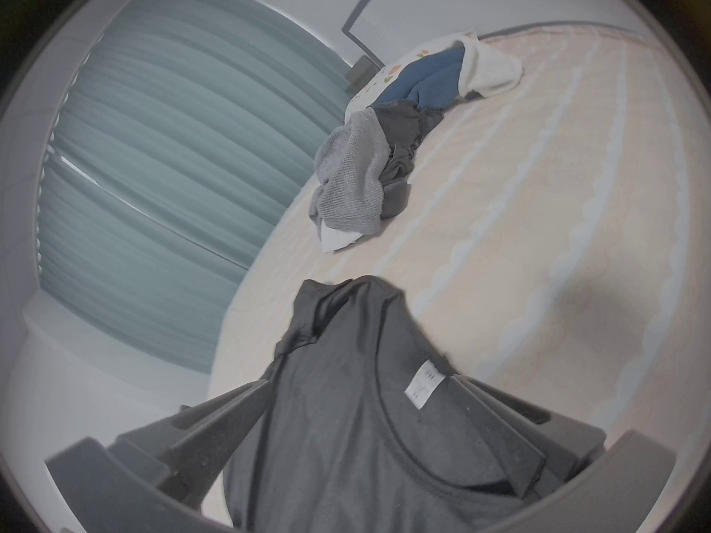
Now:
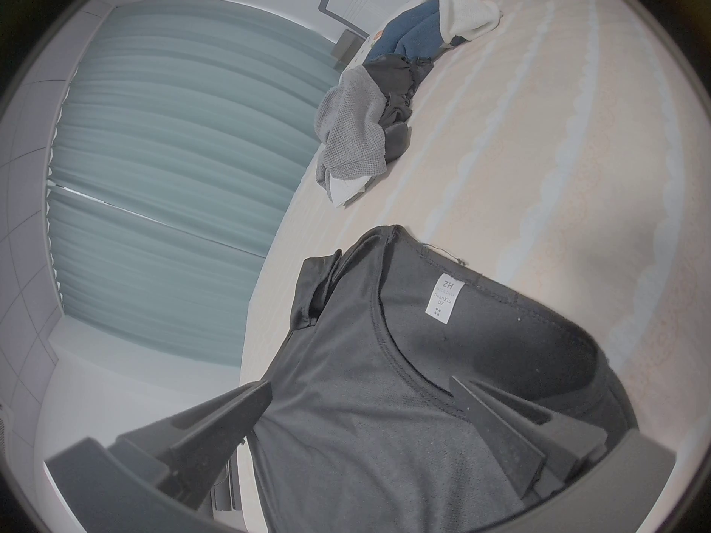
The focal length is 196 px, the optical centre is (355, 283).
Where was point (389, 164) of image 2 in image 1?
[383, 222]
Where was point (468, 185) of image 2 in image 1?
[458, 276]
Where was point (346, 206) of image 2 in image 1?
[335, 252]
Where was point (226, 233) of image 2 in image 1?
[212, 239]
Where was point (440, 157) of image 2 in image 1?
[435, 234]
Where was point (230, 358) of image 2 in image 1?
[200, 364]
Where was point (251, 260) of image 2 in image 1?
[234, 270]
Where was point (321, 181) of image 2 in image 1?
[313, 216]
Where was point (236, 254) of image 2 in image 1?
[219, 262]
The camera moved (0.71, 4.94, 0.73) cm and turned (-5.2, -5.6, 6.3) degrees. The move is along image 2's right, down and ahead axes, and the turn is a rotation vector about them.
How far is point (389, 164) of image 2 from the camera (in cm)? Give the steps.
Same point in image 1: (383, 222)
Lens distortion: too large to triangulate
Depth by eye ≈ 24.6 cm
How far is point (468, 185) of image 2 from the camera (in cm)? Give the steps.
Same point in image 1: (458, 276)
Lens distortion: too large to triangulate
Depth by eye ≈ 13.3 cm
